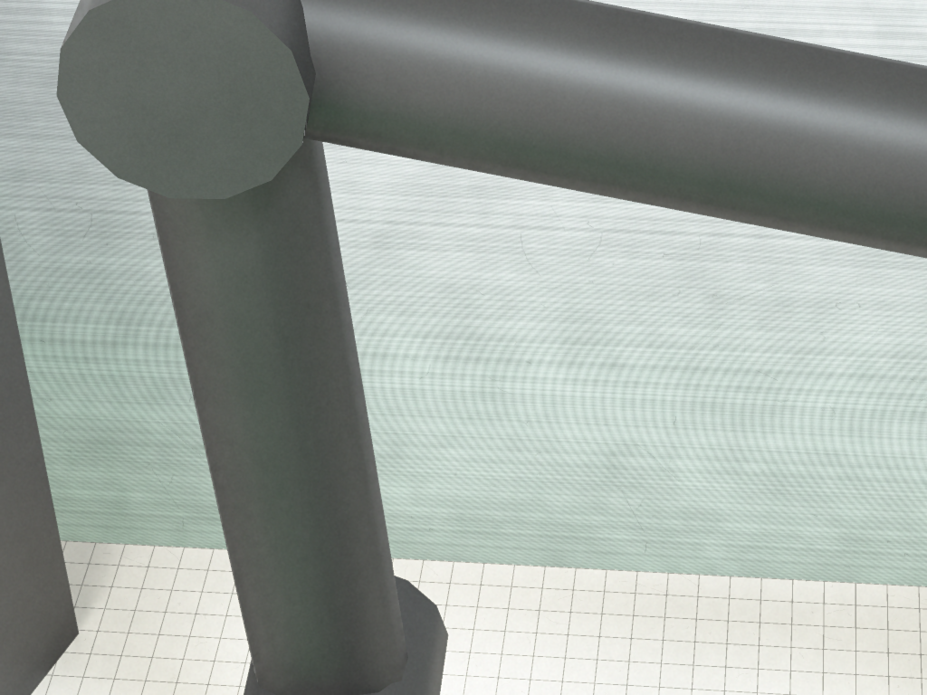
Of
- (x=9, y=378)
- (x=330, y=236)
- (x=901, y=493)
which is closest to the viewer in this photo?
(x=330, y=236)

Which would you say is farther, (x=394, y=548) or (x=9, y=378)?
(x=394, y=548)

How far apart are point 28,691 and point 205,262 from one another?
0.591m

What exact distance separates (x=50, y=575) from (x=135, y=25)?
668 millimetres

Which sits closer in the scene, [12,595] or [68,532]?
[12,595]

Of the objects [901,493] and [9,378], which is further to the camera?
[901,493]

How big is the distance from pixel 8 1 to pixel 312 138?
655 mm

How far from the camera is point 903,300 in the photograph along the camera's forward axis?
1742mm

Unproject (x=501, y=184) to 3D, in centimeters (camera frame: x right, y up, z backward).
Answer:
(2.6, 11.2, -171.8)

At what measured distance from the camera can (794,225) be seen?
3.521 feet

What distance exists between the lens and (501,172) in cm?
107.4

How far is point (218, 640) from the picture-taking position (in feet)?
5.421

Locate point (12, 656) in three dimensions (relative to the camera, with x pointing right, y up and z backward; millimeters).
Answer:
(-285, -195, -1586)

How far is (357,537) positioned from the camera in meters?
1.232

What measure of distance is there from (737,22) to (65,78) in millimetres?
680

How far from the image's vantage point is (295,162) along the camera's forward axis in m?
1.093

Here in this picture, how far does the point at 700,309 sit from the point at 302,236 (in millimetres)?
695

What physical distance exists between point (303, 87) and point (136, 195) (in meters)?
0.755

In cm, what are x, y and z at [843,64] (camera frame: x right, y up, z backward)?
(16.0, 11.9, -105.8)

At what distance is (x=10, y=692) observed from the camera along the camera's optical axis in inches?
62.82

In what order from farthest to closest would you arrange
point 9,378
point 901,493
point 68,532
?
point 68,532 → point 901,493 → point 9,378

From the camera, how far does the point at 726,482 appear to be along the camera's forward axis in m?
1.869

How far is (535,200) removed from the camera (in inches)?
67.86
